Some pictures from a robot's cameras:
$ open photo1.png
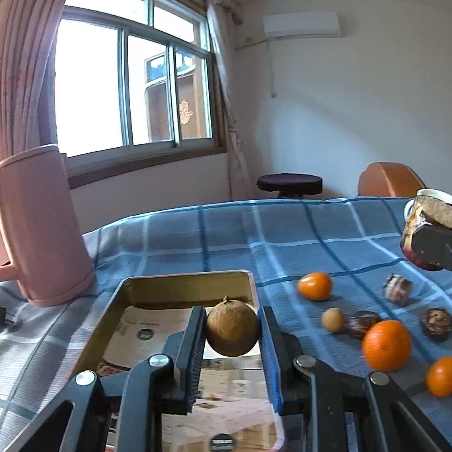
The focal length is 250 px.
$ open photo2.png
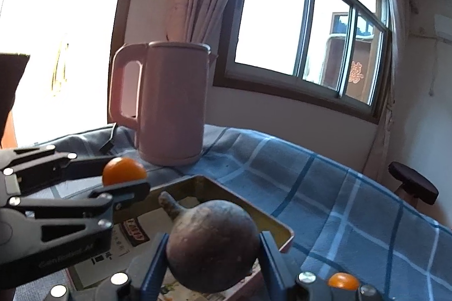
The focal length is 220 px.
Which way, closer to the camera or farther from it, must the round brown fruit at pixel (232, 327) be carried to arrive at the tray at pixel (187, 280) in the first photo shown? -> farther
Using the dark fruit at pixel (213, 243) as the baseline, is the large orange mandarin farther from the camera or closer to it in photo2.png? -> farther
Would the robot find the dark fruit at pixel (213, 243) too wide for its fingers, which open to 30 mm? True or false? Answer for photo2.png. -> true
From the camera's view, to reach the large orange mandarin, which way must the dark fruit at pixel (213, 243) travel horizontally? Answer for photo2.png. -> left
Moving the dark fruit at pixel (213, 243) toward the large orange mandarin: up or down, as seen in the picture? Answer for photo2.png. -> up
